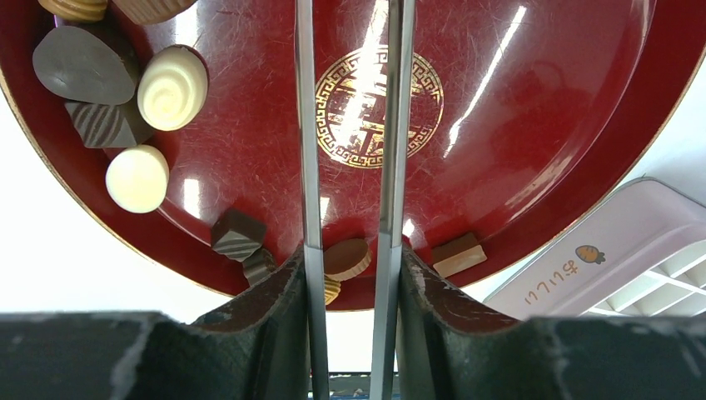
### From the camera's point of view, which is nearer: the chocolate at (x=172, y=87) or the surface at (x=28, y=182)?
the chocolate at (x=172, y=87)

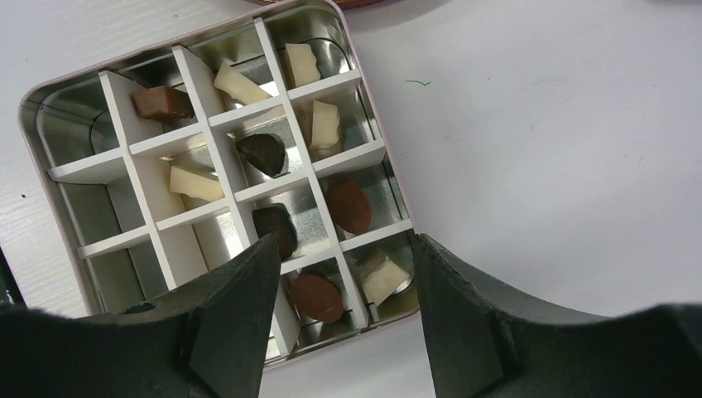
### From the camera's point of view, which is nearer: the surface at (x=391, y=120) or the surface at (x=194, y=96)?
the surface at (x=194, y=96)

